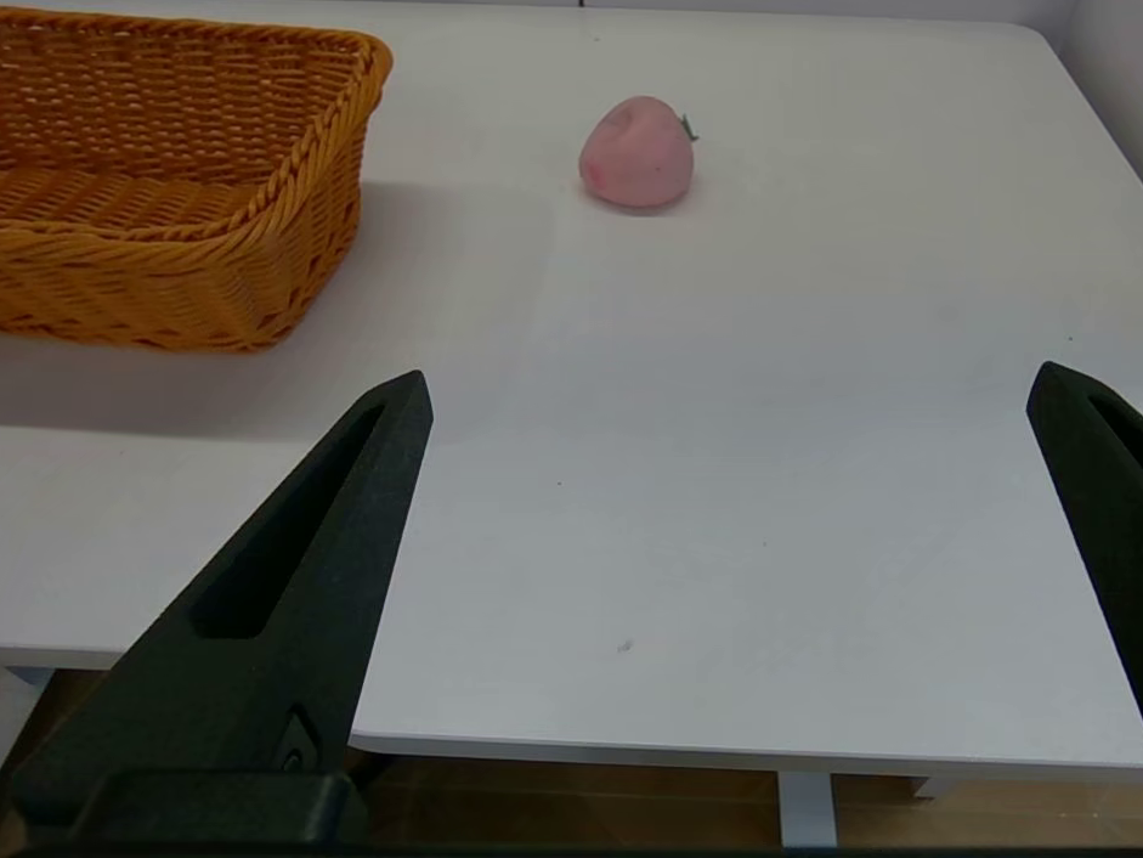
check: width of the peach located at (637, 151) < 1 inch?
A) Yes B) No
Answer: B) No
